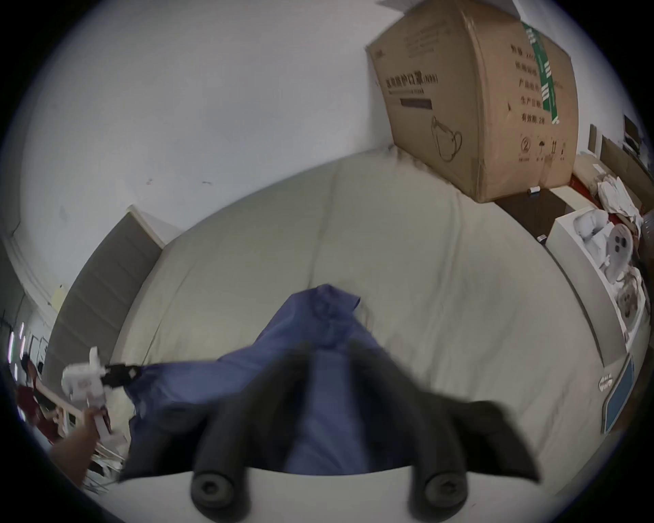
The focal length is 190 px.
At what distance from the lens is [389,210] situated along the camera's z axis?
1.362 feet

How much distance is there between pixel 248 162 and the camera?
782mm

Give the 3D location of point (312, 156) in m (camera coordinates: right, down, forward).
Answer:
(-0.066, -0.483, 0.805)

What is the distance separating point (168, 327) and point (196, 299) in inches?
5.20

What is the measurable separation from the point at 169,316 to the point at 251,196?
624mm

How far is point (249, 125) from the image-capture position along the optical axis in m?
0.66

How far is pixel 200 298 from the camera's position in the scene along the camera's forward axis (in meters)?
0.43

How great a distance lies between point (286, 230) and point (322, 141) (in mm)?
531

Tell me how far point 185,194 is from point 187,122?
39.4 centimetres

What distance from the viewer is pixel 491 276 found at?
8.98 inches

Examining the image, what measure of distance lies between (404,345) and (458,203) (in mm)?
340

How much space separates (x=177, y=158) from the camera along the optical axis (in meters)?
0.69

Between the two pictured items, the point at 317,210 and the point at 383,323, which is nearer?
the point at 383,323

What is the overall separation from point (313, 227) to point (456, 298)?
34.3cm

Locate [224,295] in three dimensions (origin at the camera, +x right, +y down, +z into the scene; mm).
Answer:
(-235, 77, 404)

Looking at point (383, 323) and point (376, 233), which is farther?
point (376, 233)

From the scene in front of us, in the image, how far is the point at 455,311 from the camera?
22.1cm

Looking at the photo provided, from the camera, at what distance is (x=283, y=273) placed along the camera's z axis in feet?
1.26

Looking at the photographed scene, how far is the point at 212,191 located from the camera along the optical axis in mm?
852

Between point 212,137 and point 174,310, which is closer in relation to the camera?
point 174,310

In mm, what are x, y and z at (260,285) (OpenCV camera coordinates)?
(-137, 48, 385)

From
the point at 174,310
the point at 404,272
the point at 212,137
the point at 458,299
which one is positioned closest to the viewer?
the point at 458,299

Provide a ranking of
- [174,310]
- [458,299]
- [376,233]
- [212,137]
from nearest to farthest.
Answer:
[458,299] < [376,233] < [174,310] < [212,137]
